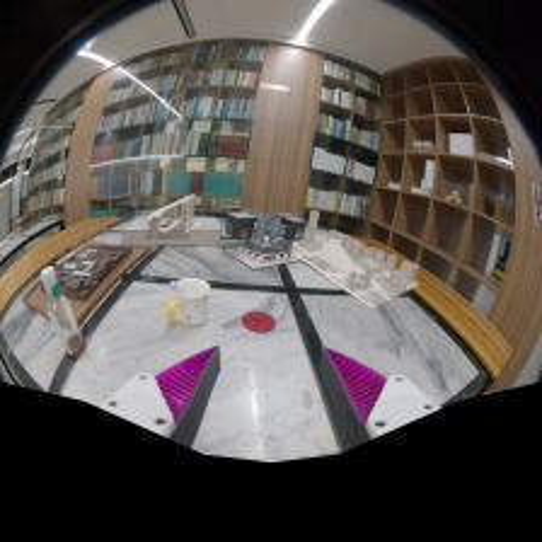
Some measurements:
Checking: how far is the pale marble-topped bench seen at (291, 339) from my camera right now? 0.50m.
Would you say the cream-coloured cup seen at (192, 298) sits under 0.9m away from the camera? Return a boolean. True
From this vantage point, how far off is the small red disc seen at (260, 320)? 0.56m.
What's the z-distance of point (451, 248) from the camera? 1.63m.
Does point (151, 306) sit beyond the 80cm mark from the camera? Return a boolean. False
